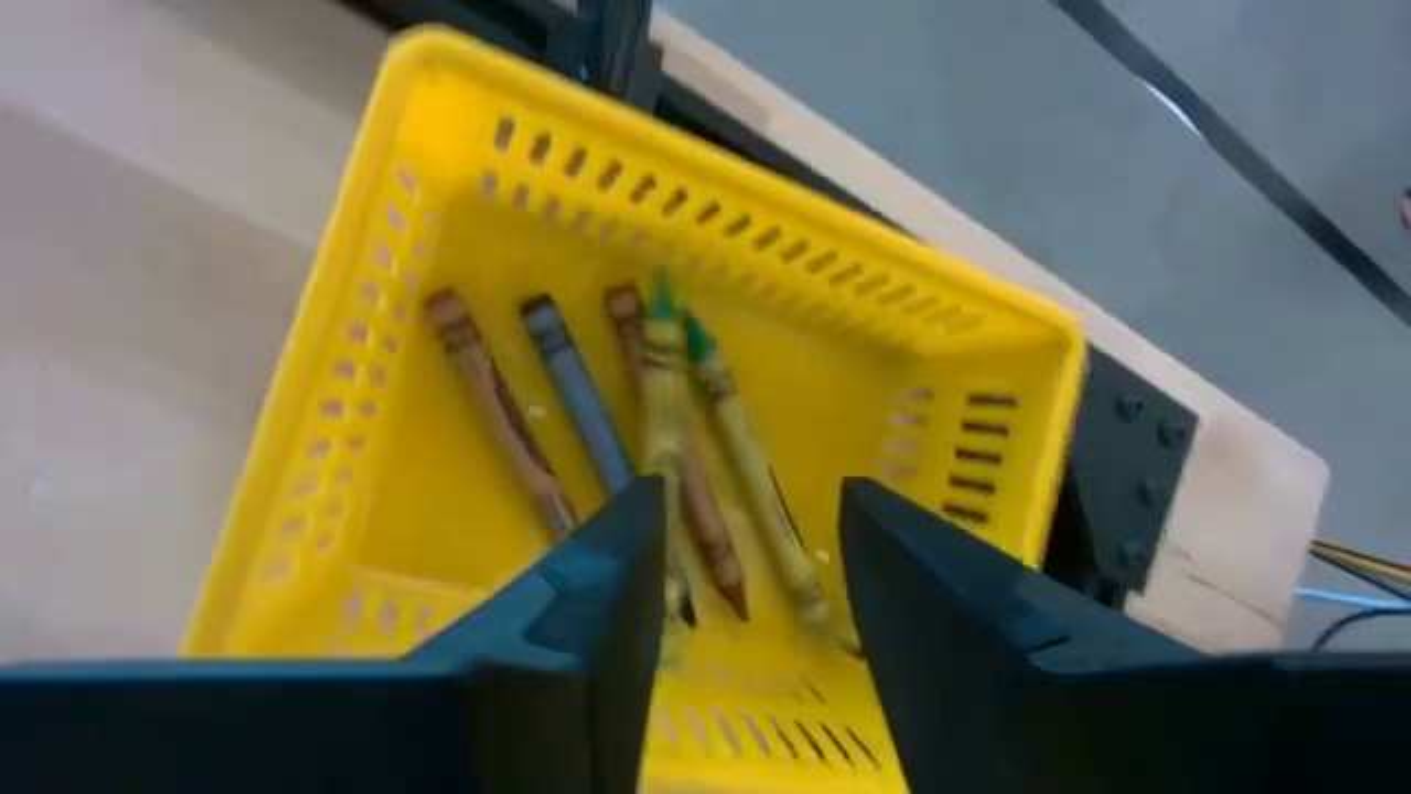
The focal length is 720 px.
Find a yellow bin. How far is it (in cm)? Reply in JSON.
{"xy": [521, 195], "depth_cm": 15.7}
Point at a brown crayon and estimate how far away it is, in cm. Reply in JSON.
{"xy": [448, 312], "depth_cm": 16.0}
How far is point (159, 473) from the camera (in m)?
0.149
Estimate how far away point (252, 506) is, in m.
0.107
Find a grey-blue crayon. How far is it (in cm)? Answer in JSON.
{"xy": [541, 316], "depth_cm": 16.8}
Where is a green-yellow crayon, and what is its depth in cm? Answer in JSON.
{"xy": [702, 351], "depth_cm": 18.2}
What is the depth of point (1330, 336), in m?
1.577
